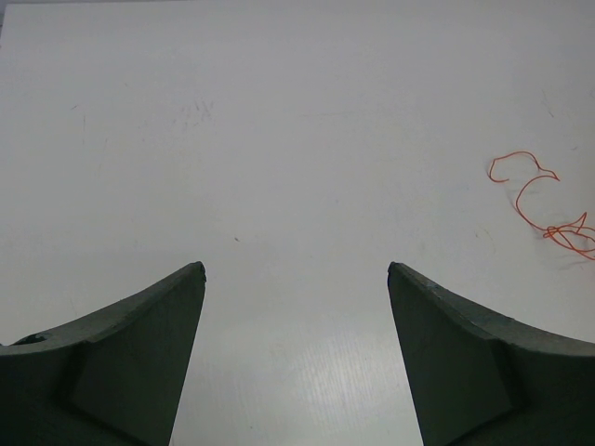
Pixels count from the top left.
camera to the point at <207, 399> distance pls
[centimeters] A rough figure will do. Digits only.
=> 35
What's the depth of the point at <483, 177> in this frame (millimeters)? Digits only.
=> 505
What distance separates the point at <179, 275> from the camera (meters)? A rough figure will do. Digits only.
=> 0.12
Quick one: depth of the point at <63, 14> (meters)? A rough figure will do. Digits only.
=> 0.54
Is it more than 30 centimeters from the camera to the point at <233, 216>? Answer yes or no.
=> yes
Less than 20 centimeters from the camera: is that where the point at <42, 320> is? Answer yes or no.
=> no
